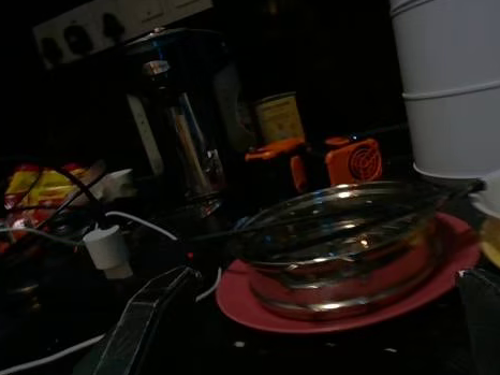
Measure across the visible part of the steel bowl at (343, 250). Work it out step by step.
True size ≈ 14.4 cm
Opposite edges: (248, 277), (434, 226)
Apparent size = √((434 - 248)² + (277 - 226)²) = 193 px
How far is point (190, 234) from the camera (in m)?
0.527
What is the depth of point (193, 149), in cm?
60.9
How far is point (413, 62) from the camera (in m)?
0.518
